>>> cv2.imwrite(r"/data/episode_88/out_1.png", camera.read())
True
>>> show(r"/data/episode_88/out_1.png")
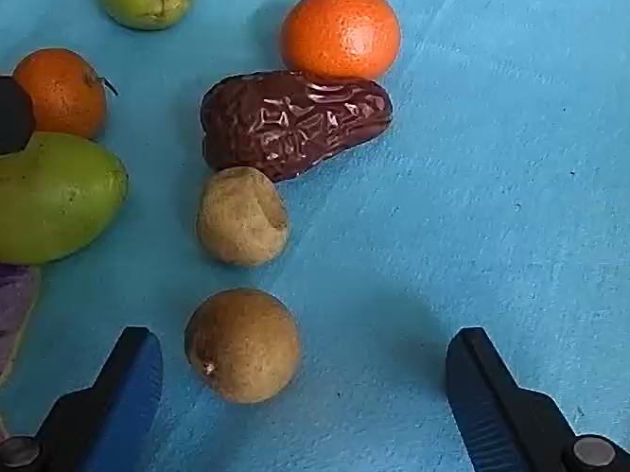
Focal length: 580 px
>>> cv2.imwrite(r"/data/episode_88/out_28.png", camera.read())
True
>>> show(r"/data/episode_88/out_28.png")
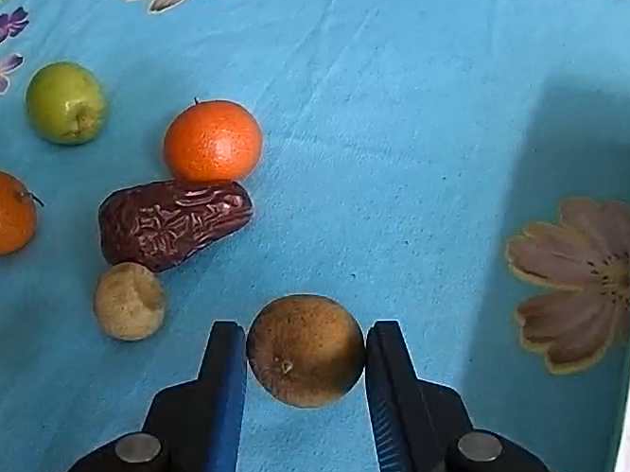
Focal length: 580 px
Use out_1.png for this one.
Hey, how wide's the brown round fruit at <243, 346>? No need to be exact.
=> Roughly 23 millimeters.
